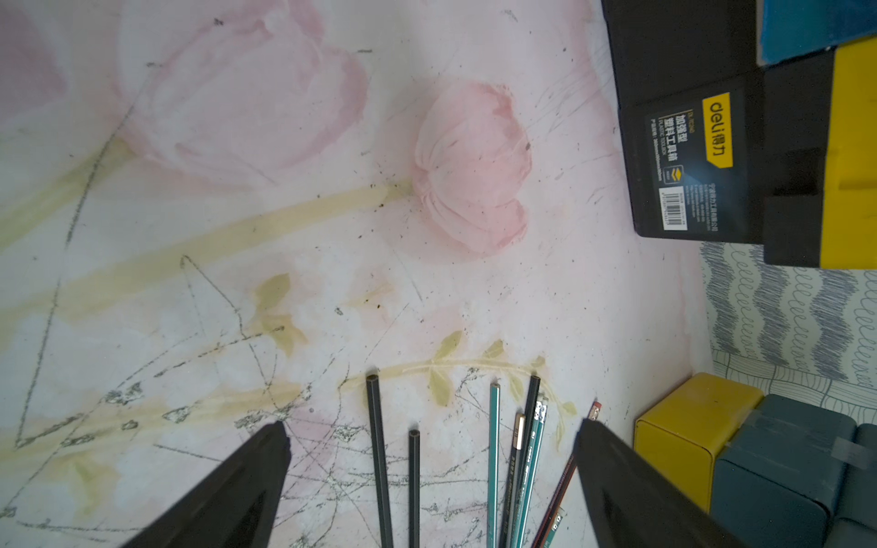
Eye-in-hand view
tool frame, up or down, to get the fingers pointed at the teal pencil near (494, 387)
Down
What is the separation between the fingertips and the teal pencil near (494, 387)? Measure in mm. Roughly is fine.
Approx. 151 mm
